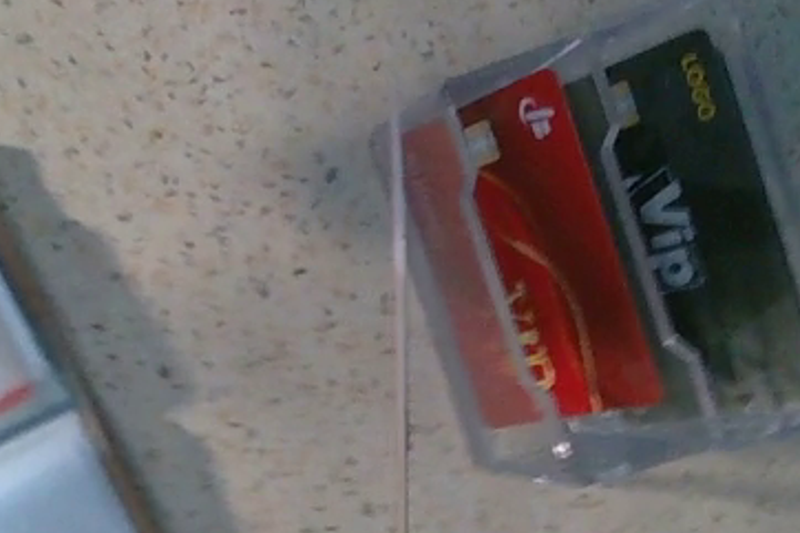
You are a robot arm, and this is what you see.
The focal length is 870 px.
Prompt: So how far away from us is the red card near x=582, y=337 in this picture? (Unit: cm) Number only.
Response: 21.4

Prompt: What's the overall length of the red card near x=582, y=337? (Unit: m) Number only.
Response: 0.084

